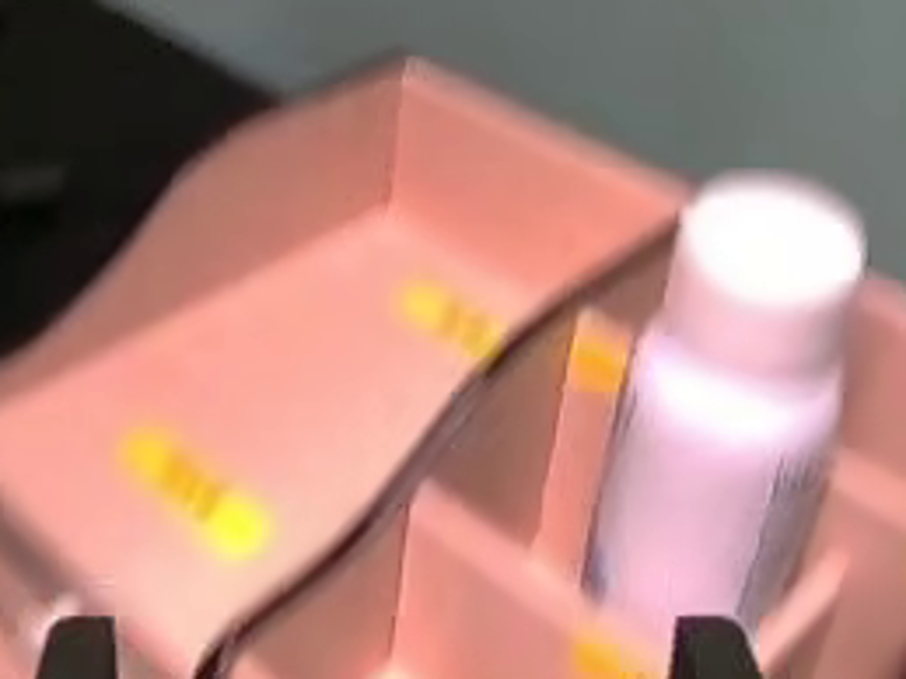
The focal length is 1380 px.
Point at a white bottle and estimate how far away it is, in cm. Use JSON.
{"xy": [725, 435], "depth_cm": 26.6}
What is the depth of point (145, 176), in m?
0.633
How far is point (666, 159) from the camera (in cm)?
55.1
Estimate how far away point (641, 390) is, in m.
0.278
